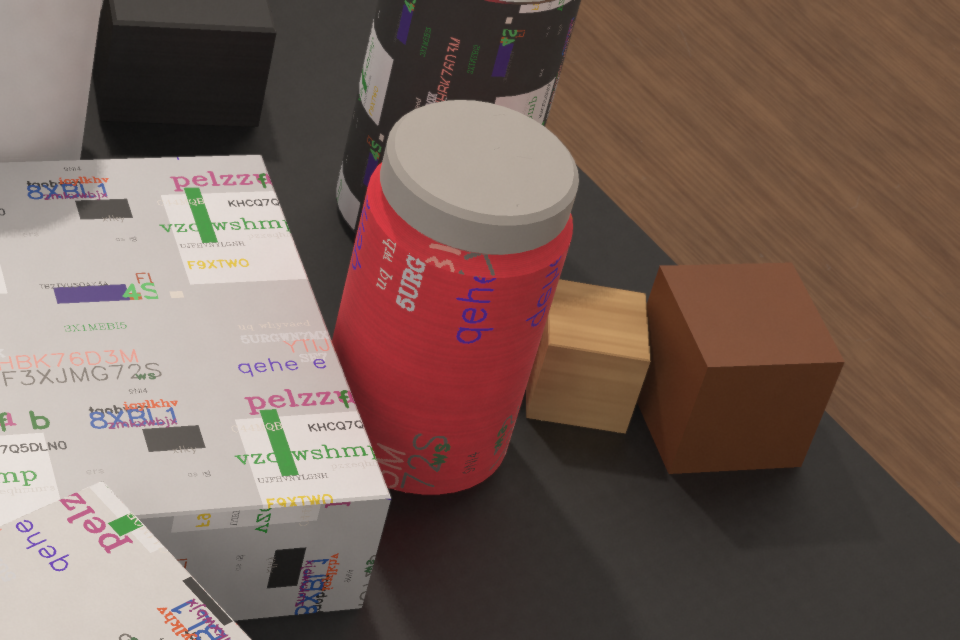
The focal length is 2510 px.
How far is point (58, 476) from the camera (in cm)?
70.4
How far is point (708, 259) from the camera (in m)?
2.088
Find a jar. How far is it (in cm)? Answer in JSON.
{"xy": [453, 288], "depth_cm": 73.5}
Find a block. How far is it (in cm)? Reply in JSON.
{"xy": [735, 367], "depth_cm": 80.3}
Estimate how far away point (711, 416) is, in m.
0.817
